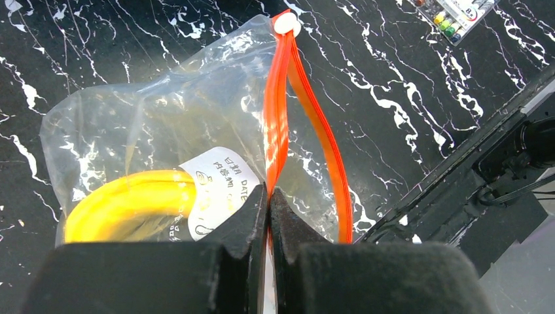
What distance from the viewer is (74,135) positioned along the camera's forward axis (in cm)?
29.8

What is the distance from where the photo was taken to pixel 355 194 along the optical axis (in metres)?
0.338

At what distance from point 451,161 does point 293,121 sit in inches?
8.54

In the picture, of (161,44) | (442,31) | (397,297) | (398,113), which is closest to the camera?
(397,297)

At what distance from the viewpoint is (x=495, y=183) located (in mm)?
366

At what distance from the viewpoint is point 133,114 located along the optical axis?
0.313 meters

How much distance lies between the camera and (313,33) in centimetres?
37.0

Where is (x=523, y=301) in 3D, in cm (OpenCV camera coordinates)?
(31.2, 17.6, 34.9)

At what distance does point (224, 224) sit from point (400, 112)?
33.9 cm

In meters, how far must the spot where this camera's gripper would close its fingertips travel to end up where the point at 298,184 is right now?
0.182

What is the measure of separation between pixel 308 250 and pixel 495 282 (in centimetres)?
43.7

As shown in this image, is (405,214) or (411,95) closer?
(405,214)

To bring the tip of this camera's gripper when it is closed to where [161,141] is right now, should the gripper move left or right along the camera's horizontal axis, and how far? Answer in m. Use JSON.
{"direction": "left", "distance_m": 0.121}

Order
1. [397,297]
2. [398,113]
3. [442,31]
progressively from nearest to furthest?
[397,297]
[398,113]
[442,31]

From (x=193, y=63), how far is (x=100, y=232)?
8.07 inches

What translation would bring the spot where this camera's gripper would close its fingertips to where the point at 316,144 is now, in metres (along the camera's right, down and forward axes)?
(0.055, -0.037, 0.192)

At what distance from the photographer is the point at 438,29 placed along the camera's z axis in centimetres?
40.4

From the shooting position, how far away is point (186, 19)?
13.53 inches

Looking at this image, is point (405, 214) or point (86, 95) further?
point (405, 214)

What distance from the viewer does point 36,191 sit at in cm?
28.2

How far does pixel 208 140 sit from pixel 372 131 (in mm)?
202

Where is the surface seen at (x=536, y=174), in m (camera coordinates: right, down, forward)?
(0.358, 0.020, 0.379)

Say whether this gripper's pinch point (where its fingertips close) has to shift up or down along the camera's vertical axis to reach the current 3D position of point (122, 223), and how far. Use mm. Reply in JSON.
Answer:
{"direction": "down", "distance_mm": 35}

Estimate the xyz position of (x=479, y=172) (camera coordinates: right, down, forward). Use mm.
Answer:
(274, 17, 371)

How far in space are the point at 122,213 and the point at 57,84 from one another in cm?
18.0

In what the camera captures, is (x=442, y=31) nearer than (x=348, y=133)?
No

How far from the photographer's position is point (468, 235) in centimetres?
35.2
